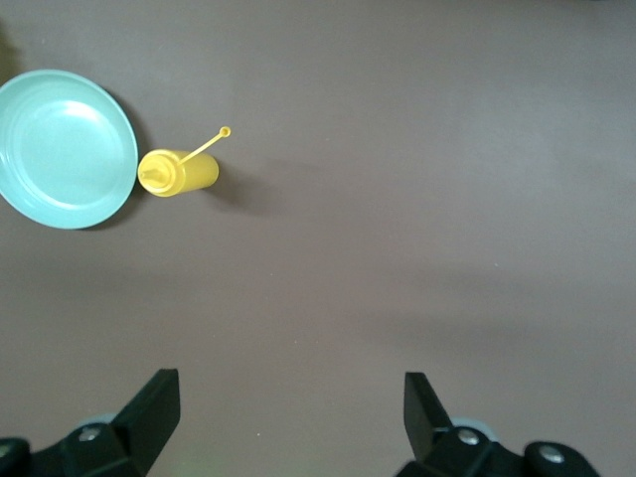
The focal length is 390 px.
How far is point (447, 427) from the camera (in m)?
0.113
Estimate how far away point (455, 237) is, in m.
0.545
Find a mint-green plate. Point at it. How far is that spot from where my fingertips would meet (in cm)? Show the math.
Where the fingertips would meet: pixel (295, 380), depth ≈ 16.4 cm
Mint-green plate: pixel (67, 136), depth ≈ 50.6 cm
Ahead = object depth - fingertip depth = 50.6 - 16.4 = 34.2 cm
Right of the fingertips ≈ -32.6 cm
Down from the fingertips ≈ -19.7 cm
Distance = √(ahead² + right² + down²) = √(34.2² + (-32.6)² + (-19.7)²) = 51.2 cm
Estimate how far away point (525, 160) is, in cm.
52.5
